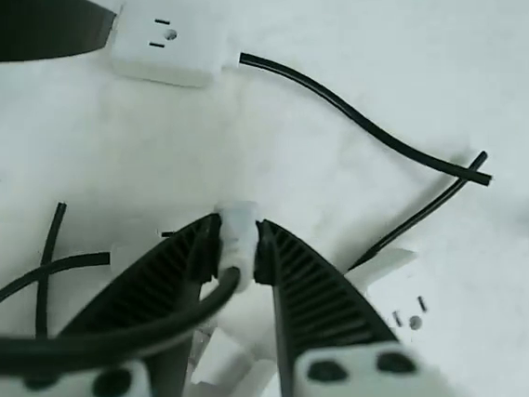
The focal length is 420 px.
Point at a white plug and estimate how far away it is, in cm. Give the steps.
Position in the image: (236, 239)
Edge pixels: (220, 247), (256, 247)
Size in pixels = 256 − 220 = 36 px
Physical size ≈ 1.1 cm
Distance from the camera = focal length × physical size / size in pixels = 420 × 1.1 / 36 = 12.8 cm
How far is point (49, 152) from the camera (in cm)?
18.4
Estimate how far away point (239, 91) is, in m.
0.200
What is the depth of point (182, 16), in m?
0.190
